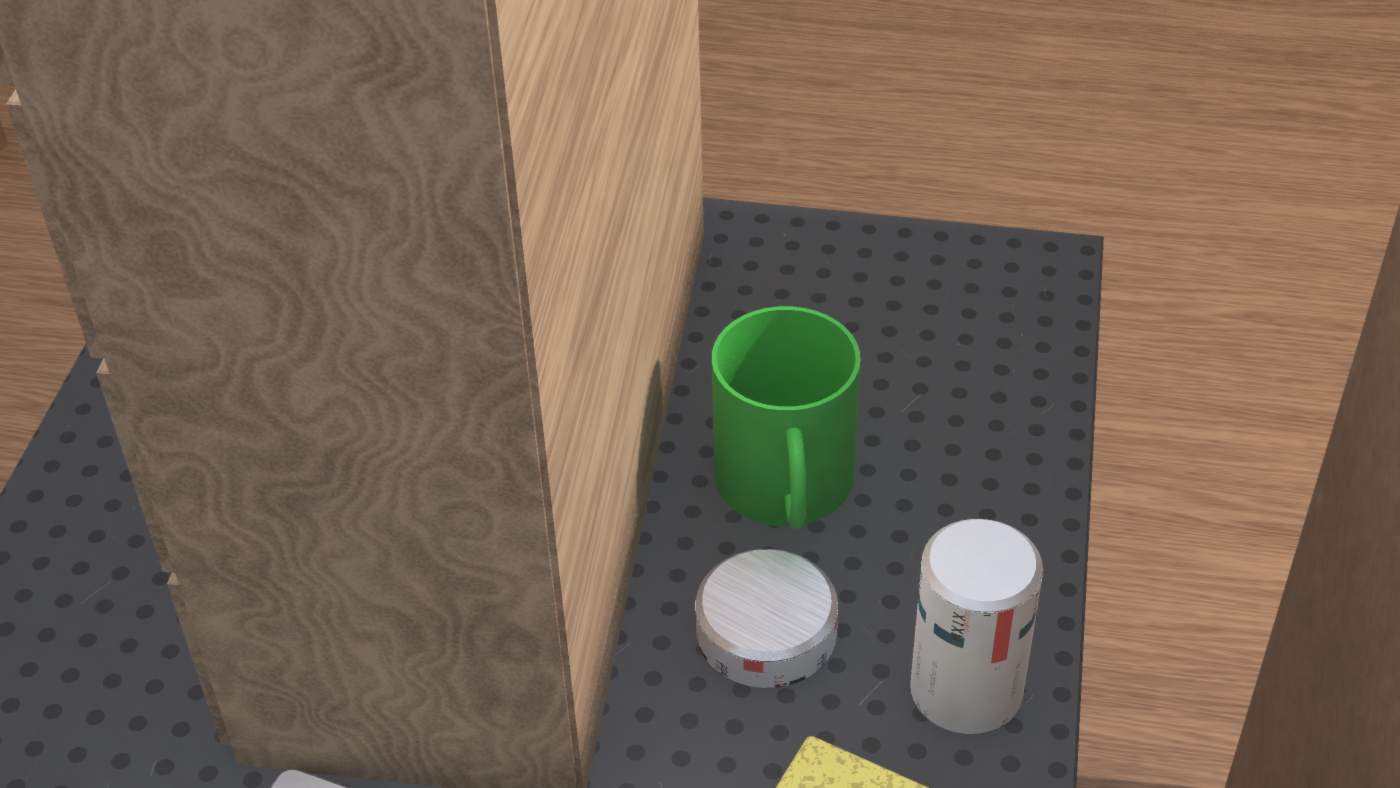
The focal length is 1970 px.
Q: What distance is the spot at pixel (552, 782) from the camera at? In m, please. Just the number.
A: 1.11
Q: Find the distance between the can at (766, 618) and the camera. In m, please. Just the number.
A: 1.16
Q: Tell me if the mug at (778, 443) is beyond 2.9m from the camera. Return a boolean.
A: false
Q: The spot at pixel (1175, 177): how much farther than the spot at pixel (310, 743)? In m, please. Just the number.
A: 1.48
Q: Estimate depth: the spot at pixel (914, 106). In m, please. Just the number.
A: 2.71
Q: Need to know how much deeper the spot at pixel (730, 127) is than the spot at pixel (762, 611). In m, please. Just the number.
A: 1.52
Q: Is the spot at pixel (1, 97) at less than 4m from the camera? Return a boolean.
A: true
Q: How far is the can at (766, 618) away from the mug at (778, 443)? In m, please. Just the number.
A: 0.11
